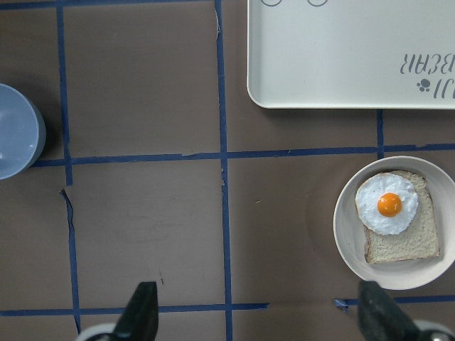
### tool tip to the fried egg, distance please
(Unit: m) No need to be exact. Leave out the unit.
0.38

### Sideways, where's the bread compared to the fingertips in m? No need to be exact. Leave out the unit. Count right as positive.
0.27

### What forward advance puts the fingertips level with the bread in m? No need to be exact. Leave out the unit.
0.33

